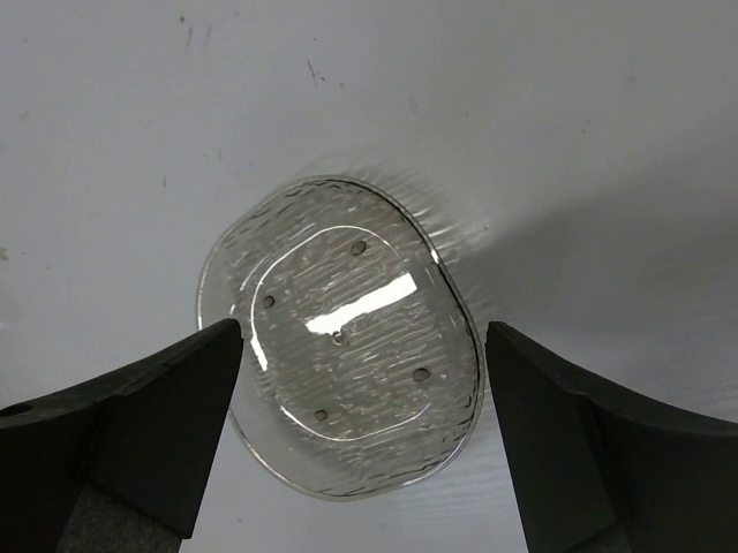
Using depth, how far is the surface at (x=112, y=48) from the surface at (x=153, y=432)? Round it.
27 cm
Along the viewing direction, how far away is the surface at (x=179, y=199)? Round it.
26 cm
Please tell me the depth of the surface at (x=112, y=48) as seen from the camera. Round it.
27 cm
